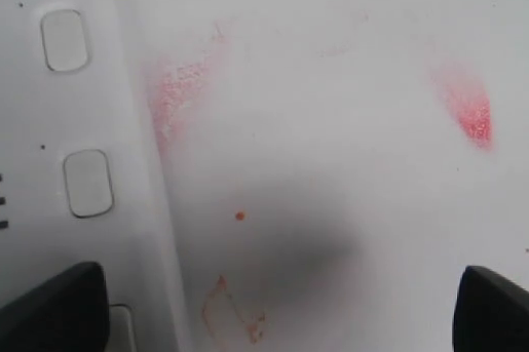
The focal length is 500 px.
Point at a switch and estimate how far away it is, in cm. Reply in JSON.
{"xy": [85, 167], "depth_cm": 13.8}
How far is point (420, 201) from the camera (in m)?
0.172
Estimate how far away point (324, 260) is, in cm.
16.7
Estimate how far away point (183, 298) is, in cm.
16.1
